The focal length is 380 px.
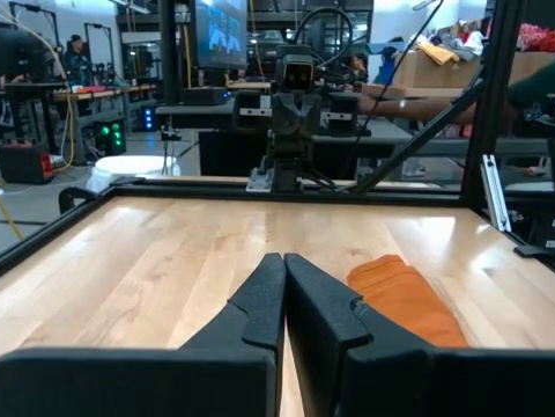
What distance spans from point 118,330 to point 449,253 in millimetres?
457

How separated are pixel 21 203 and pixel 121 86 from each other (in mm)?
1824

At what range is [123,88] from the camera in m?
4.09

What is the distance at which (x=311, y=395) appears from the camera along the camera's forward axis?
3.27 inches

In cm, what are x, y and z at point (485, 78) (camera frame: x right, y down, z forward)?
(36.1, -22.7, 68.1)

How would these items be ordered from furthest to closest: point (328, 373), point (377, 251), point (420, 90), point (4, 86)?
point (4, 86) > point (420, 90) > point (377, 251) > point (328, 373)

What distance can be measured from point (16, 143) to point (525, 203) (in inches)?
155.22

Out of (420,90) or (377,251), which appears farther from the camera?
(420,90)

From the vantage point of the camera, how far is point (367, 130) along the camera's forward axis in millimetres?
1188

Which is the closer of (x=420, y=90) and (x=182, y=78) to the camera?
(x=182, y=78)

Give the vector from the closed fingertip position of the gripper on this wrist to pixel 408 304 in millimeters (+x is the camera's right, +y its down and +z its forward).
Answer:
(123, 71, 256)

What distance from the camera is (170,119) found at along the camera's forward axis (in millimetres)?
1101

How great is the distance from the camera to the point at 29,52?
11.579 feet

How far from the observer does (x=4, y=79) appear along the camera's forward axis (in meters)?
3.40

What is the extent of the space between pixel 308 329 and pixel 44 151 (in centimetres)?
395.6

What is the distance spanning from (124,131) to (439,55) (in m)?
3.40

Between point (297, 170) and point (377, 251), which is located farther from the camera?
point (297, 170)

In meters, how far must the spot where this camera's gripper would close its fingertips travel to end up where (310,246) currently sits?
0.46

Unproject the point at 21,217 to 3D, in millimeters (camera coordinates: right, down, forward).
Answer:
(-1917, 64, 2648)

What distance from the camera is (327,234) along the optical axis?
610 mm

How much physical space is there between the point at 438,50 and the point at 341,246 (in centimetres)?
154.0

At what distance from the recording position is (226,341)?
0.198 feet

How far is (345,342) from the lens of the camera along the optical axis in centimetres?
6.2

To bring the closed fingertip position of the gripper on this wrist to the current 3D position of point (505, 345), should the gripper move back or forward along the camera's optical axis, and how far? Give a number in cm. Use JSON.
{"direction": "forward", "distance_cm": 26.2}

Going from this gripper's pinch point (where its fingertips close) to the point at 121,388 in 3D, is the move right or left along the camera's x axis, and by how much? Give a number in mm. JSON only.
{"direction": "left", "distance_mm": 17}

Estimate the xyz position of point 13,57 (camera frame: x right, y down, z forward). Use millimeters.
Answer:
(-2587, -1481, 3461)

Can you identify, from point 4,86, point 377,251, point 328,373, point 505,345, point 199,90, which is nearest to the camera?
point 328,373
